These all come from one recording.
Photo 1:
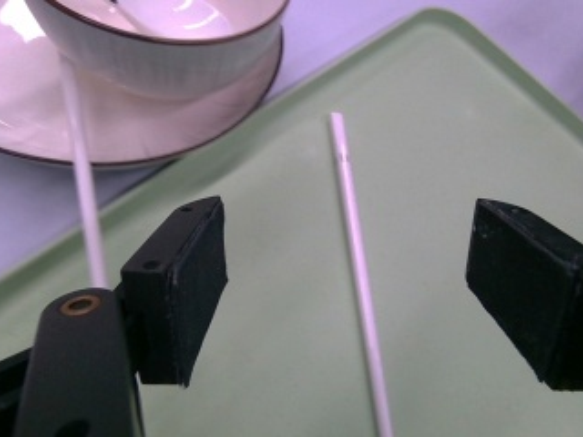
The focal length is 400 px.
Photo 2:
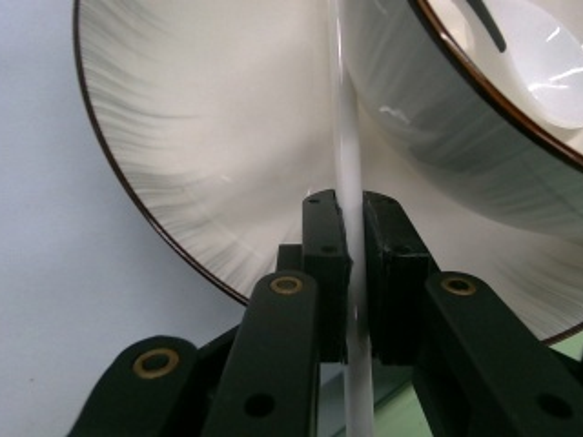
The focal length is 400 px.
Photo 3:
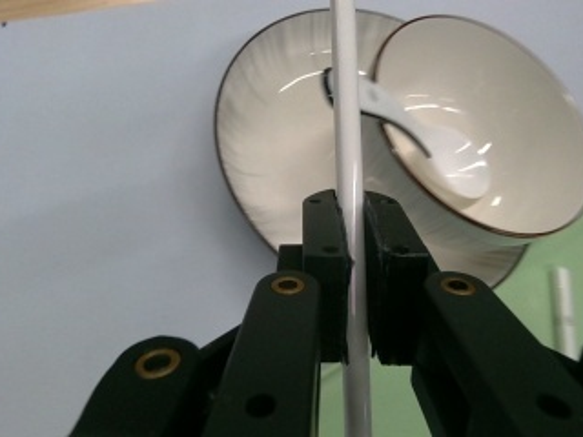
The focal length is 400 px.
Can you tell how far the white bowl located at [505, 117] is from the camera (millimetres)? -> Around 206 mm
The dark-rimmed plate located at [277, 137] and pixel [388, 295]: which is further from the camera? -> The dark-rimmed plate located at [277, 137]
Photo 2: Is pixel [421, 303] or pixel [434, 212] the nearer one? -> Pixel [421, 303]
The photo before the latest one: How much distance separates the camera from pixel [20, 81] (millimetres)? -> Around 127 mm
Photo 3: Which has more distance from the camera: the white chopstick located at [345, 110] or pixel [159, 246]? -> Pixel [159, 246]
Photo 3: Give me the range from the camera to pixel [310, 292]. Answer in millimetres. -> Around 70 mm
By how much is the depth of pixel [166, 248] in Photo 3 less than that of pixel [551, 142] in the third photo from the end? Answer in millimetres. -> 89 mm
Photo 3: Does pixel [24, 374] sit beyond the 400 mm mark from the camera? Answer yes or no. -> No
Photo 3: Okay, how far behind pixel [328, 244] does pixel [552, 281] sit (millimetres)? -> Around 149 mm
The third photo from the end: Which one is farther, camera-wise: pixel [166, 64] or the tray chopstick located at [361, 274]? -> The tray chopstick located at [361, 274]
